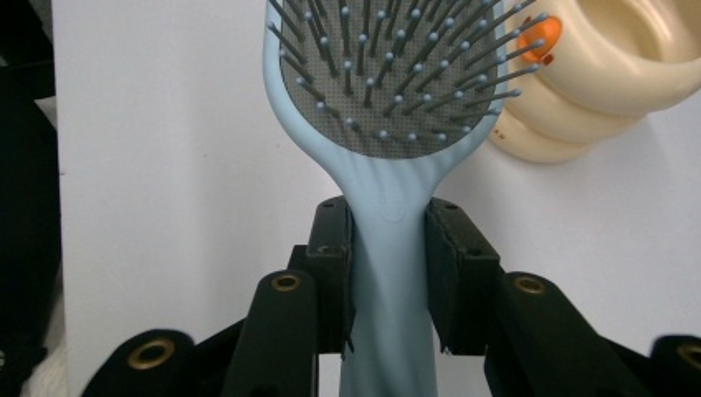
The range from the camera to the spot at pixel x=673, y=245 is 24.8 cm.
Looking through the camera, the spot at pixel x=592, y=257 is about 23.8 cm away.
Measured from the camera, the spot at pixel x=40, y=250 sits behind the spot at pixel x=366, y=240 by 14.0 cm.
